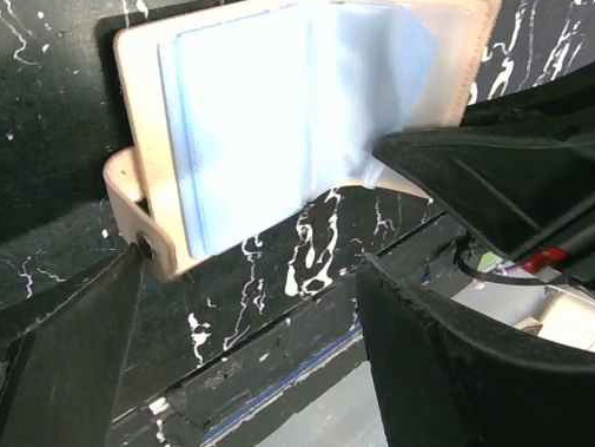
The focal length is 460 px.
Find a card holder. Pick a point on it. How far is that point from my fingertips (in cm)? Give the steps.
Where the fingertips would meet: at (246, 260), depth: about 14.9 cm
Card holder: at (258, 98), depth: about 18.0 cm
Forward = object depth - fingertip depth = 18.0 - 14.9 = 3.1 cm
Right of the fingertips: about 0.4 cm
Down from the fingertips: about -5.9 cm
Straight-line distance = sqrt(forward^2 + right^2 + down^2) = sqrt(3.1^2 + 0.4^2 + (-5.9)^2) = 6.7 cm
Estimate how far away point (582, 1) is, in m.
0.338
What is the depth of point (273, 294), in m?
0.269
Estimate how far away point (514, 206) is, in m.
0.198
